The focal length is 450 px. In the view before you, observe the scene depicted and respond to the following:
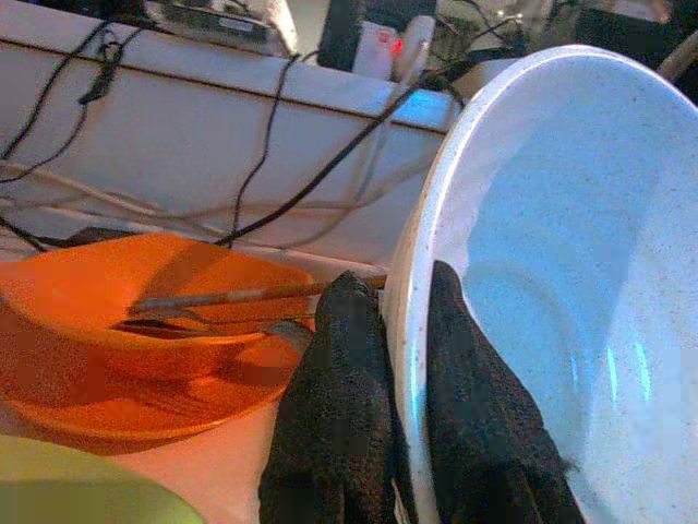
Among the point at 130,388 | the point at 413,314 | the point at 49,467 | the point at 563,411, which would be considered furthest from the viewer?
the point at 130,388

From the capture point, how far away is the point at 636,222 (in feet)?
0.483

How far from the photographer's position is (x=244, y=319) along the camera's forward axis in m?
0.299

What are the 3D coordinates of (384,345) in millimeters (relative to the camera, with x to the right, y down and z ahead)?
(5, 13, 72)

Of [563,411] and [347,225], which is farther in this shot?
[347,225]

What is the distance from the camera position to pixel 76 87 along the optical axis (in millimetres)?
436

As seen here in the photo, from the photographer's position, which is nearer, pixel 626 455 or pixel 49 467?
pixel 626 455

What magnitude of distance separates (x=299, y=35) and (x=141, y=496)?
0.470 m

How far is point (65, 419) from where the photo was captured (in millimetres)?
240

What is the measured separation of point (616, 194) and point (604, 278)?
3.1 centimetres

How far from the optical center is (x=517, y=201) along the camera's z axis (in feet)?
0.451

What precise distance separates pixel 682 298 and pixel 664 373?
0.088 feet

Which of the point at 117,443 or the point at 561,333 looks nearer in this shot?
the point at 561,333

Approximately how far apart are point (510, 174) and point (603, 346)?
0.076 m

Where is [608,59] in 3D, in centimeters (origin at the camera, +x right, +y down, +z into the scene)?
(5.8, -4.7, 9.8)

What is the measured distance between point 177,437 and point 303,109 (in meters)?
0.328

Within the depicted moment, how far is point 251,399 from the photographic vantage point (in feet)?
0.978

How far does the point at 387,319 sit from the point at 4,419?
0.268m

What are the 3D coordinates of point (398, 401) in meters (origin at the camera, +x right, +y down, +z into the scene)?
(0.007, 0.019, 0.064)

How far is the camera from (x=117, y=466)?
8.43 inches

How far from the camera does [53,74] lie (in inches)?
16.71

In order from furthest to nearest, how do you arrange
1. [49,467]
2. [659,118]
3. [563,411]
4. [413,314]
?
[49,467] > [563,411] > [659,118] > [413,314]

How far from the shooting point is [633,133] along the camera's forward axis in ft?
0.412
